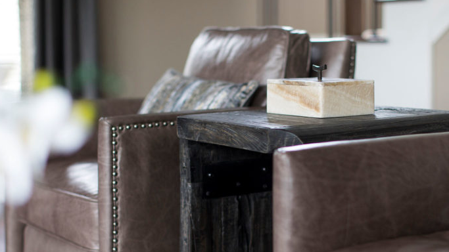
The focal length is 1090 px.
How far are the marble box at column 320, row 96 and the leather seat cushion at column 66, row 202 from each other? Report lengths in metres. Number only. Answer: 1.00
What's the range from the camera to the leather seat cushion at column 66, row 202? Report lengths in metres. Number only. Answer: 3.83
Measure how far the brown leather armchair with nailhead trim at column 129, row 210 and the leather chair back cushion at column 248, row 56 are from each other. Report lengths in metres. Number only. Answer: 0.92
